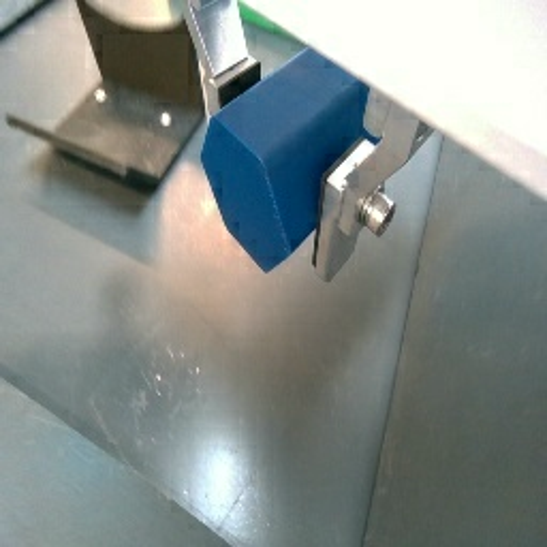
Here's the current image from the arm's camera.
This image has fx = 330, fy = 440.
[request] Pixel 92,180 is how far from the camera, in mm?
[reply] That's 283 mm.
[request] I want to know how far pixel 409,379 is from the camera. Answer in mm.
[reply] About 185 mm from the camera.
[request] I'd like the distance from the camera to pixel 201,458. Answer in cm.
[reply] That's 18.4 cm.
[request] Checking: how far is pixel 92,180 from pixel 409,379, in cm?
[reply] Around 26.9 cm, point to point.
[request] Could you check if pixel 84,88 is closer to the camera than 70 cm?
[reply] Yes.
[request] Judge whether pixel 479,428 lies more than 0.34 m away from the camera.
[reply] No.
